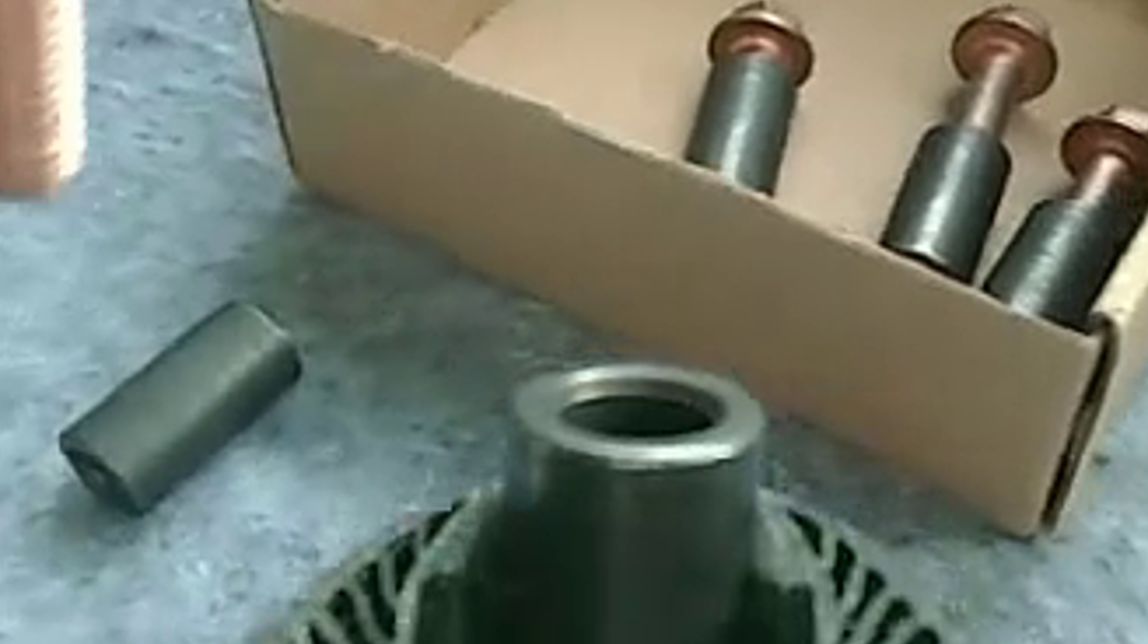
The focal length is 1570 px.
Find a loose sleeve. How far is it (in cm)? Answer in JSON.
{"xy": [180, 407], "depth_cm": 24.3}
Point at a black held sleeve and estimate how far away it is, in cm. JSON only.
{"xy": [624, 617], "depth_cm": 11.3}
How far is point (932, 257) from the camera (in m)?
0.265
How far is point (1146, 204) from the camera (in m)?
0.292
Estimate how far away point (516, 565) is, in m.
0.116
